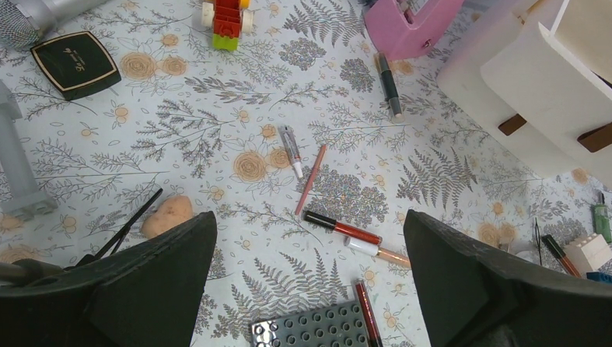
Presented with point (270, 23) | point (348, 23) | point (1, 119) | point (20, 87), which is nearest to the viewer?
point (1, 119)

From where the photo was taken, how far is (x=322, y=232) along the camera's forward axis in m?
0.412

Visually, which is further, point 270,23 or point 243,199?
point 270,23

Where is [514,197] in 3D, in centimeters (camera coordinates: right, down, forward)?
(34.2, 3.9, 53.6)

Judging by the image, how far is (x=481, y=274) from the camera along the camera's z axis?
0.262 ft

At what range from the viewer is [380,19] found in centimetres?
53.0

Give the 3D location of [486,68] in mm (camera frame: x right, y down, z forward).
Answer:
(208, -122, 379)

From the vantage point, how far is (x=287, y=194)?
1.357 ft

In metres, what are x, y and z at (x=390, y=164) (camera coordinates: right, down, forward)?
(0.122, -0.013, 0.479)

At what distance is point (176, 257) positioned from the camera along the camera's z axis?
0.108 meters

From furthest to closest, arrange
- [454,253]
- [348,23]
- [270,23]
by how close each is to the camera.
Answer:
1. [348,23]
2. [270,23]
3. [454,253]

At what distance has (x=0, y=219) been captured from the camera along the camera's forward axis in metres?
0.316

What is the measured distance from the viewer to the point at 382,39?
535 mm

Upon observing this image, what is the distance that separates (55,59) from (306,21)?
13.11 inches

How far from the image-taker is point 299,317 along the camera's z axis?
0.361m

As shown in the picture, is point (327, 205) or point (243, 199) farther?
point (327, 205)

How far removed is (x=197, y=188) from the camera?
383mm

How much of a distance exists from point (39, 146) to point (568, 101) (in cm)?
54.9

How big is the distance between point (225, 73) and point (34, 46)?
0.200 m

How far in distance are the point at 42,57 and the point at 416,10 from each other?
1.567 feet

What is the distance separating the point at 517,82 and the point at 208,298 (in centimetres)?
40.4

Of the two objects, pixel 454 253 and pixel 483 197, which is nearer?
pixel 454 253

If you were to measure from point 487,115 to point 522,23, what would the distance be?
0.517ft
